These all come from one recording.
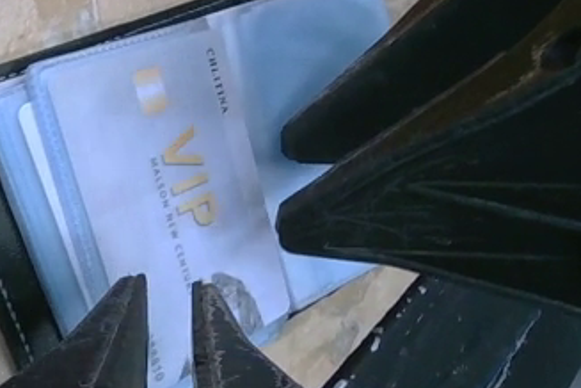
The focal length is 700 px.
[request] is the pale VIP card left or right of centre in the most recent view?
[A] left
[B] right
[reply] [A] left
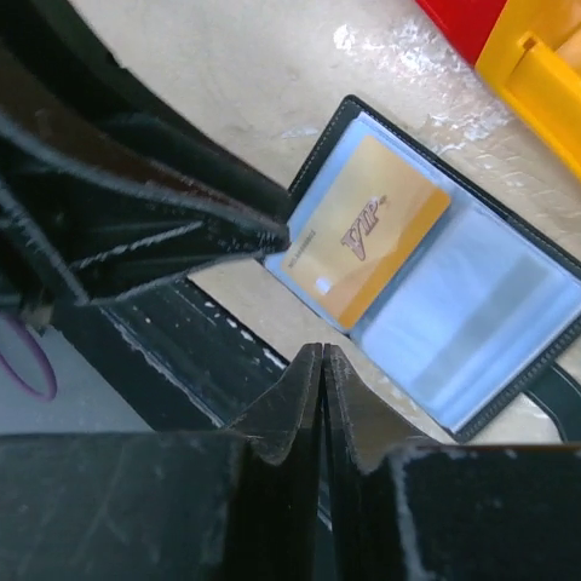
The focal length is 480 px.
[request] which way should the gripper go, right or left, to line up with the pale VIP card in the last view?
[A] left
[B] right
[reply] [B] right
